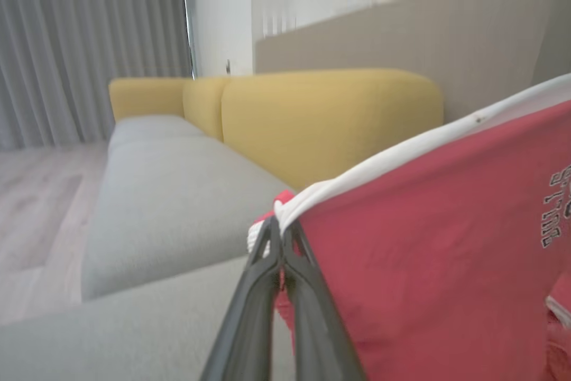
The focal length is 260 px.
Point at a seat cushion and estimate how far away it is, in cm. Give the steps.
Position in the image: (186, 193)
Endpoints: (91, 225), (271, 175)
Apparent size = √((271 − 91)² + (225 − 175)²) = 187 px
Physical size ≈ 52.7 cm
Depth = focal length × physical size / apparent size = 260 × 52.7 / 187 = 73.3 cm
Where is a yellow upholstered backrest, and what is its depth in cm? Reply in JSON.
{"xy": [311, 120], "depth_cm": 74.3}
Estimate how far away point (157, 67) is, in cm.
313.1
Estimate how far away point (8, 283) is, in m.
0.877
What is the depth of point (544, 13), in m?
0.495
